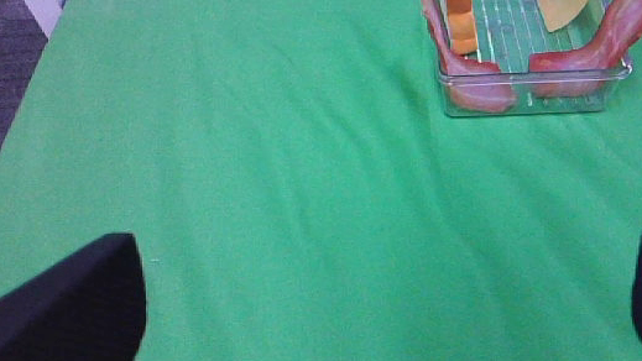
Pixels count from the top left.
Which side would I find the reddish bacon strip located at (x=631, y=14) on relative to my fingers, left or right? Right
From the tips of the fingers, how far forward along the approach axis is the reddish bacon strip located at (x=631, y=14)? 31.4 centimetres
